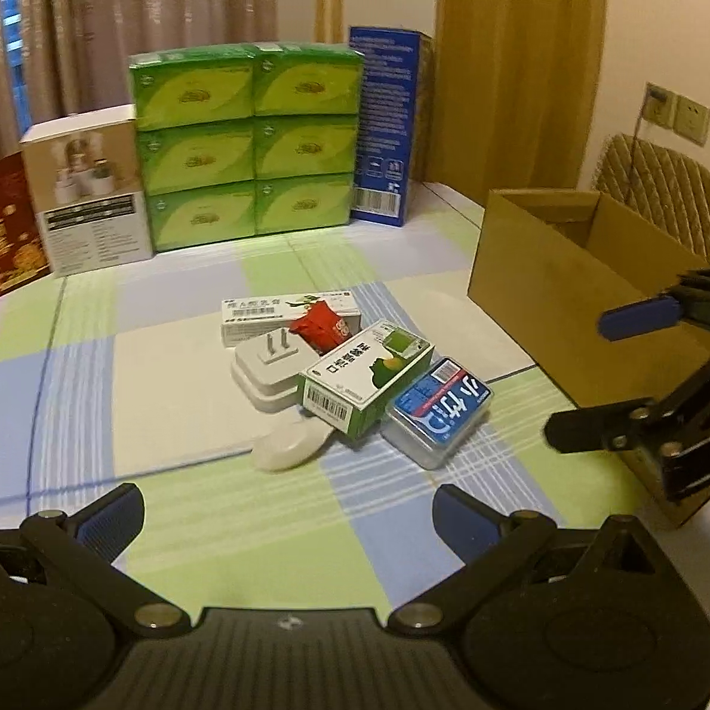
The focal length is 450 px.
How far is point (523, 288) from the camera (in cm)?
37.2
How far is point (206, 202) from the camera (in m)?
0.494
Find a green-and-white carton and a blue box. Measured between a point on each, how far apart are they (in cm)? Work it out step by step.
Green-and-white carton: at (365, 378), depth ≈ 31.3 cm
Blue box: at (385, 120), depth ≈ 48.4 cm
Offset in the image plane ≈ 33.2 cm
Depth offset = 48.4 - 31.3 = 17.1 cm
Straight-line distance = sqrt(offset in the image plane^2 + depth offset^2) = sqrt(33.2^2 + 17.1^2) = 37.3 cm
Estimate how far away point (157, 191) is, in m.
0.464
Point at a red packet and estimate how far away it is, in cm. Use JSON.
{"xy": [320, 326], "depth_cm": 36.4}
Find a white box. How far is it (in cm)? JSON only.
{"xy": [89, 191], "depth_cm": 42.8}
